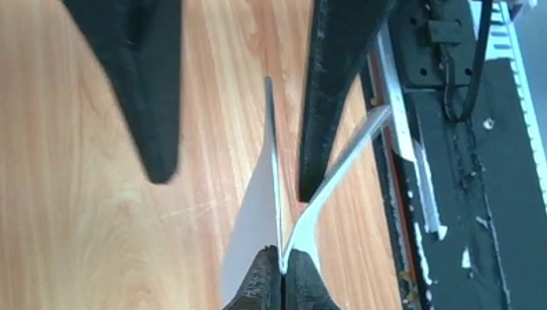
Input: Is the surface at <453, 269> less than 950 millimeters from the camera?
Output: Yes.
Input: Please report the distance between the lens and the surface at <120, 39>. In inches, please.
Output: 5.0 inches or so.
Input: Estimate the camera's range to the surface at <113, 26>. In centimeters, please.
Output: Depth: 12.5 centimeters.
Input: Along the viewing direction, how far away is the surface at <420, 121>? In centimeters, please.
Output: 43.3 centimeters from the camera.
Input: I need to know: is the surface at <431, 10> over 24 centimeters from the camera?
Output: Yes.
